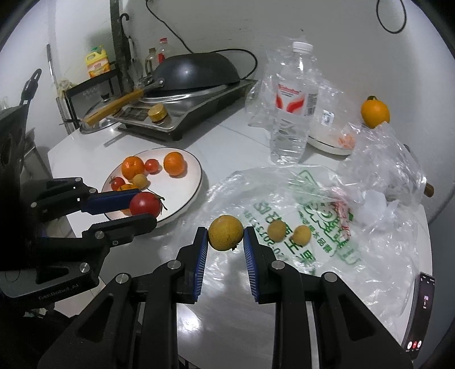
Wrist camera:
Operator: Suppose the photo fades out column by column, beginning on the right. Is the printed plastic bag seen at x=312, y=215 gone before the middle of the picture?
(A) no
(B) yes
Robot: B
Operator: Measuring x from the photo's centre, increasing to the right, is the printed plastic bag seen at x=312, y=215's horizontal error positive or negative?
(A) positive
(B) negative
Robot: A
